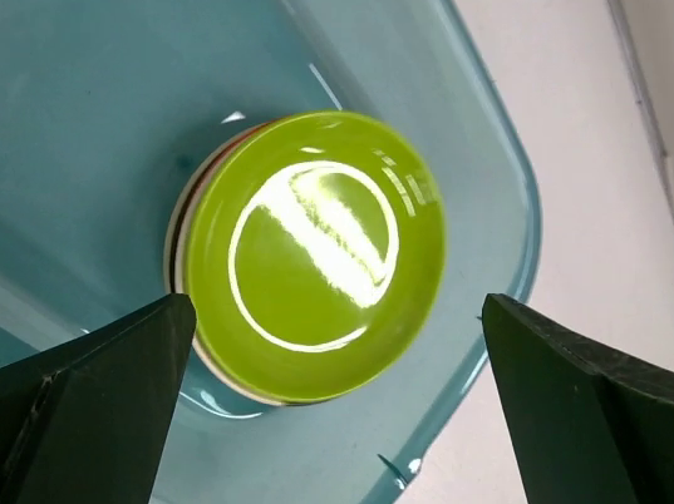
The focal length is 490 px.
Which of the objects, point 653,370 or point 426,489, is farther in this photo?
point 426,489

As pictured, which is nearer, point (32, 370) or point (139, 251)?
point (32, 370)

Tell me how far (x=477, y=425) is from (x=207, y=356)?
0.278m

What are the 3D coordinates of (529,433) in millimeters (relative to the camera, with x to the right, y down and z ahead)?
(45, 42, 112)

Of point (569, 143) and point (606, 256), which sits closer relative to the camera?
point (569, 143)

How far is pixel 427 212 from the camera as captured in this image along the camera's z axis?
10.61 inches

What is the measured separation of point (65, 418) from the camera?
87 mm

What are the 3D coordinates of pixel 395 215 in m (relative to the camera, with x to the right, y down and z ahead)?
(0.032, -0.020, 0.267)

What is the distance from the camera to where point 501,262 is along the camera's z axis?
15.74 inches

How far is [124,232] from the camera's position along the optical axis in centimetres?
24.6

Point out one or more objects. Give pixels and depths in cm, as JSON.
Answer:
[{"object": "lime green plate", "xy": [315, 250], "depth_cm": 25.1}, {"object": "teal plastic bin", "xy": [502, 282], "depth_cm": 40.5}]

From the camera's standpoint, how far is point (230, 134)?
26.5 centimetres

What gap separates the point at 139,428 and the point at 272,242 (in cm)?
13.2

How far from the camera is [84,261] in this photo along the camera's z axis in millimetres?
238

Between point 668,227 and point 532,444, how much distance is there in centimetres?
55.7

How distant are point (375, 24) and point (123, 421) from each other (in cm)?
27.0

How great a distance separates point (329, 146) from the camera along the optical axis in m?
0.239

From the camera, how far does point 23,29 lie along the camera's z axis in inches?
8.33
